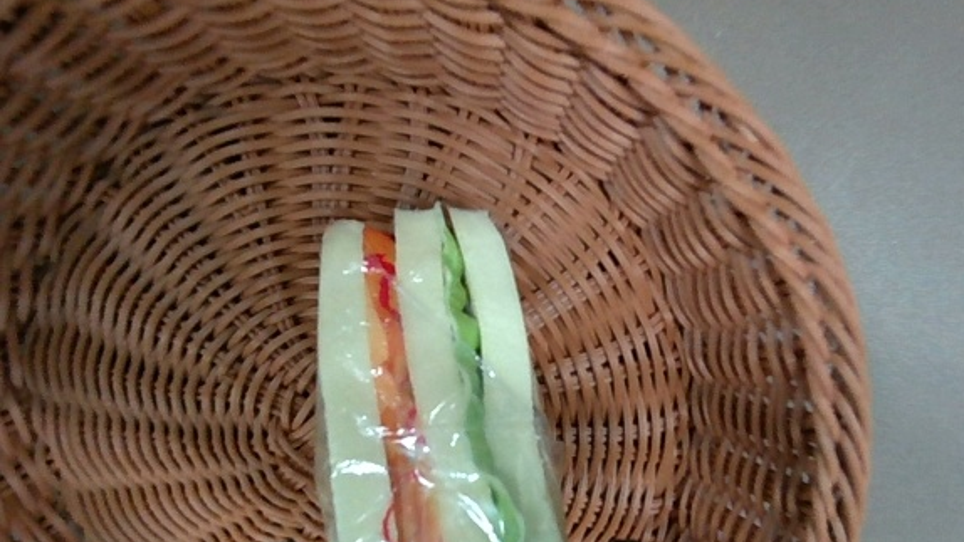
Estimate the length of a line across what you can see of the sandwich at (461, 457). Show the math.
True size ≈ 4.9 cm
Opposite edges: (326, 475), (546, 446)
Size in the image = √((546 - 326)² + (475 - 446)²) = 222 px
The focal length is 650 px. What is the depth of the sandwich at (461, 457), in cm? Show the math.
Depth = focal length · true size / size in the image = 650 · 4.9 / 222 = 14.3 cm
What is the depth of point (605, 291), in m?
0.198
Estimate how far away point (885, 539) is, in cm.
23.7
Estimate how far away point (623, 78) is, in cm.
15.2
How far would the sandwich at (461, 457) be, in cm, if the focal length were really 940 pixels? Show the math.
Depth = focal length · true size / size in the image = 940 · 4.9 / 222 = 20.7 cm
